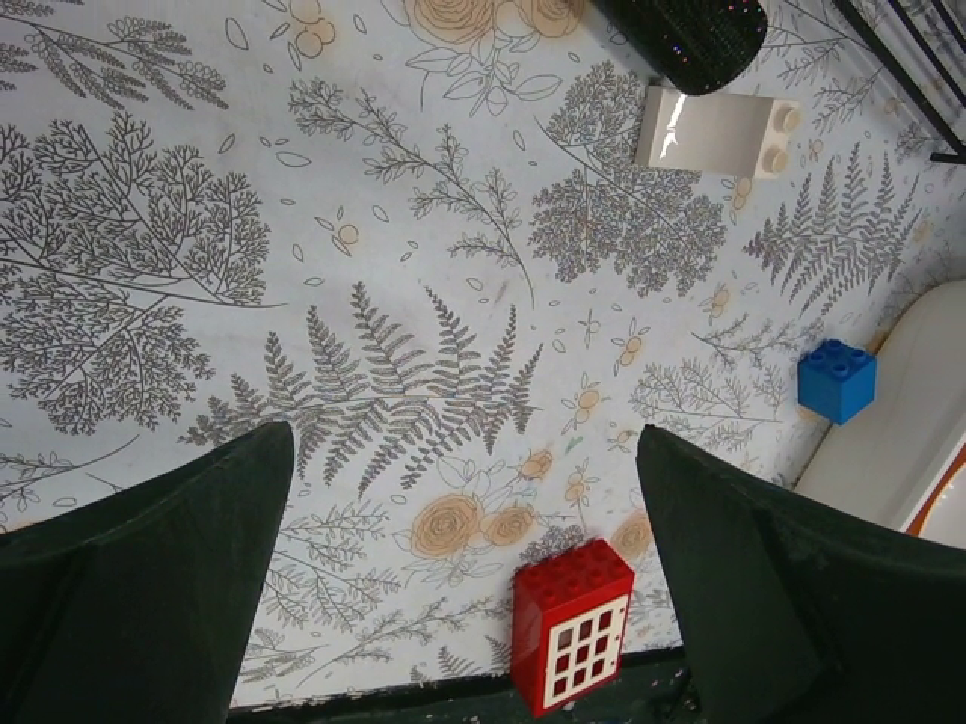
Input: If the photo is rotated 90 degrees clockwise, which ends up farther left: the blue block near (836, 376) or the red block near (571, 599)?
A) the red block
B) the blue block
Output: A) the red block
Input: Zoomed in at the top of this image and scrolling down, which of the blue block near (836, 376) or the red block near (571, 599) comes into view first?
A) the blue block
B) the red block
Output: A) the blue block
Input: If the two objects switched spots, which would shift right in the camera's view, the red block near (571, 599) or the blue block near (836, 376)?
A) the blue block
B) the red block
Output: B) the red block
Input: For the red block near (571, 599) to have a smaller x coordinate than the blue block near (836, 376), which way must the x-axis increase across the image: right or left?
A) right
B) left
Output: A) right
